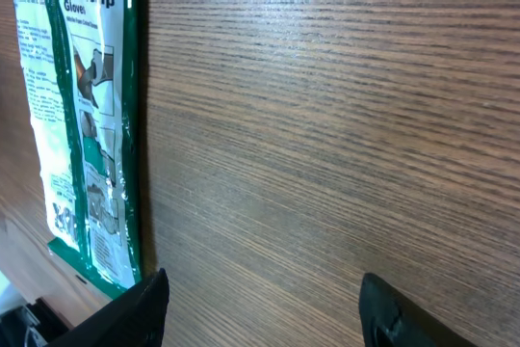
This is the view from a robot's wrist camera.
Question: Horizontal alignment with the green pack requires moving which way, left or right?
Answer: From what I can see, left.

Question: what is distance of the green pack to the camera
Round it.
Answer: The green pack sits about 18 centimetres away.

